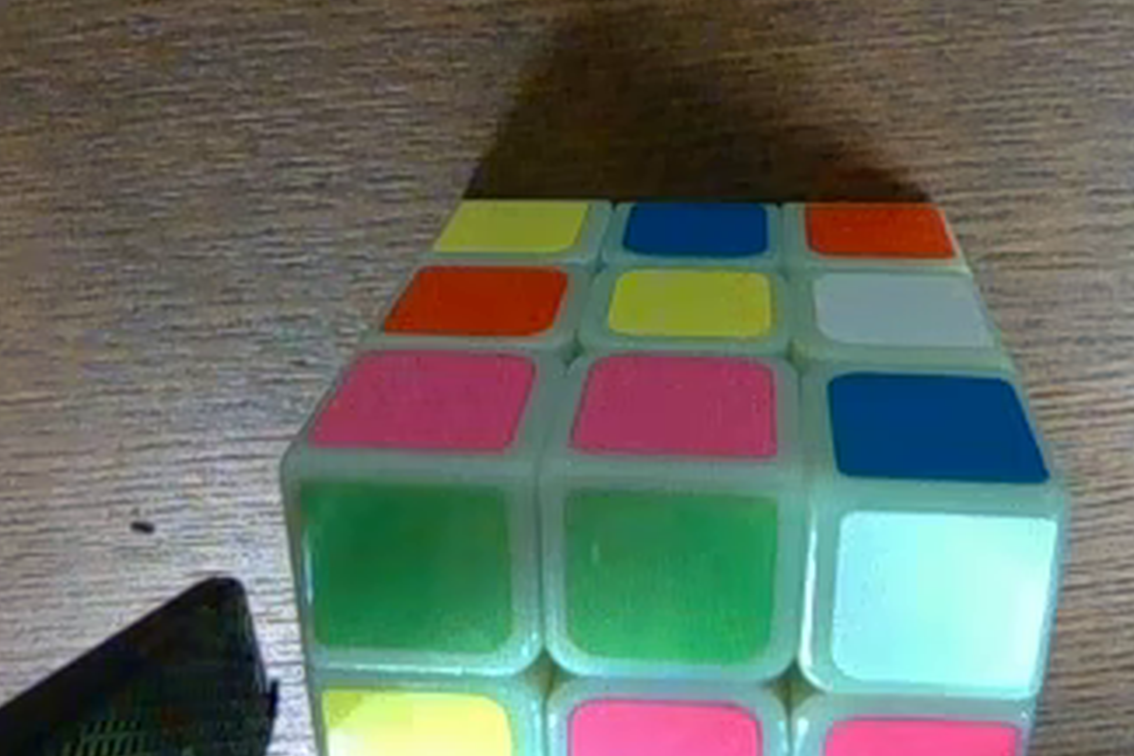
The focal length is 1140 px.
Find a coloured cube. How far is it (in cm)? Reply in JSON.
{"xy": [943, 505], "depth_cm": 7.8}
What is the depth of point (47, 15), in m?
0.128
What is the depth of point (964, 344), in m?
0.096
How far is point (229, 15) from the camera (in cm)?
12.7
